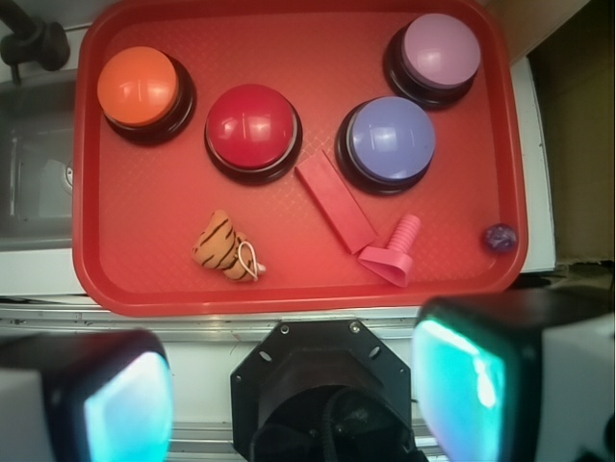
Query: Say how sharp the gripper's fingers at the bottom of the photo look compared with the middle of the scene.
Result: The gripper's fingers look blurry, while the middle of the scene is clearer.
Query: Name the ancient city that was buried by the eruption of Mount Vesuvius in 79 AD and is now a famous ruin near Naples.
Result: The city was Pompeii.
Query: How far away does the red block located at column 336, row 202 sit from the point where this was shot? Roughly is fine. Don't use digits.
Result: Twenty-eight centimetres.
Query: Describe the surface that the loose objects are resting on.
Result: They are resting on a red tray with a raised rim and rounded corners.
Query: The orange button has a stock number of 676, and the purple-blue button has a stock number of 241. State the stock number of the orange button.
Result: 676
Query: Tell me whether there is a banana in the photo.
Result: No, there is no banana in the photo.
Query: How much distance separates the camera from the pink bolt located at column 394, row 252? Roughly is fine. Don't use digits.
Result: Twenty-six centimetres.
